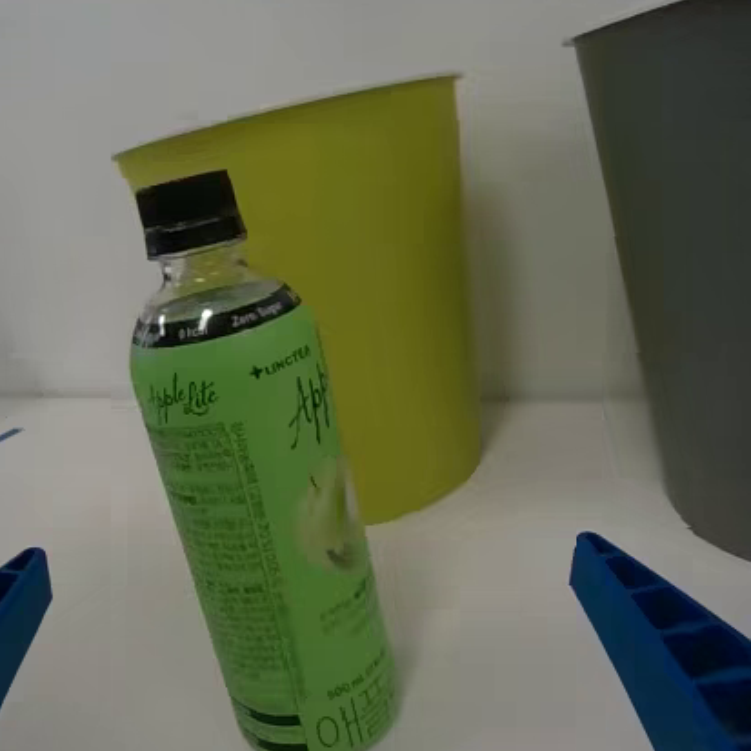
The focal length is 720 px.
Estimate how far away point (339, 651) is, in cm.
24.0
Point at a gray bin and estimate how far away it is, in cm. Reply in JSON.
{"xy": [680, 282], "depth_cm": 28.0}
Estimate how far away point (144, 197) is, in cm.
21.4
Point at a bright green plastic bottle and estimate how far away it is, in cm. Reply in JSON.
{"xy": [262, 500], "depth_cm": 21.9}
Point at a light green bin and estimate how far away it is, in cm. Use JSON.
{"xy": [366, 297], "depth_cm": 35.9}
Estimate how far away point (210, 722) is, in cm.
28.6
